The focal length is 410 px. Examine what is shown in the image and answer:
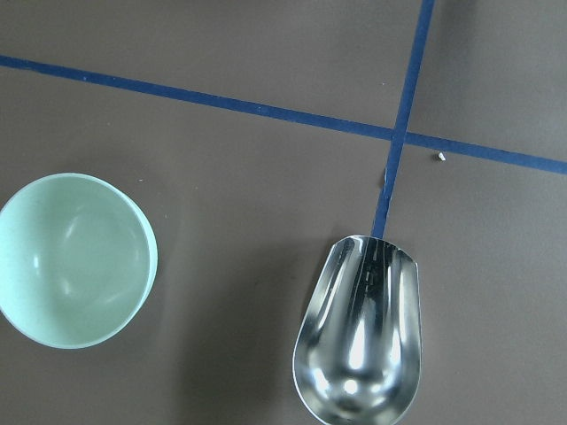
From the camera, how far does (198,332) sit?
1.195ft

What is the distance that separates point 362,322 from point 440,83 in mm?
212

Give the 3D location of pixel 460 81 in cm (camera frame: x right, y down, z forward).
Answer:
(14.9, -11.1, 34.8)

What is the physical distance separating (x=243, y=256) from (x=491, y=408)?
0.804ft

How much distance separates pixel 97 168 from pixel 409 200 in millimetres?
281

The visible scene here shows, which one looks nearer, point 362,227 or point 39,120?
point 362,227

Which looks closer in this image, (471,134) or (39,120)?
(471,134)

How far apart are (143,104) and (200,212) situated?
112 millimetres

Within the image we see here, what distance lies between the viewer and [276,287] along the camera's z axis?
35.9 centimetres

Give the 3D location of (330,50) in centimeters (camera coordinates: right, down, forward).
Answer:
(4.0, -14.0, 35.7)

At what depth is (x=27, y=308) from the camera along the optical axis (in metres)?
0.346

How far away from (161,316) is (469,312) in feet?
0.876

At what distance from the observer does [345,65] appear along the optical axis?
356mm

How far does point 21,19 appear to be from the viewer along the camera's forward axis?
1.250 feet

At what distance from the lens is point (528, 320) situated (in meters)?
0.341

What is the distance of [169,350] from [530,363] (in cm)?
30.8

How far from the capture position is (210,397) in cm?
36.1

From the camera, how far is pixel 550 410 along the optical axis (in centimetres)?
33.8

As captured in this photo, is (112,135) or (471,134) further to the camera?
(112,135)

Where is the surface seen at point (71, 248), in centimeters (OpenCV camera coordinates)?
(-19.1, 3.3, 36.8)

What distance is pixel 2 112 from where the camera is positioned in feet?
1.253
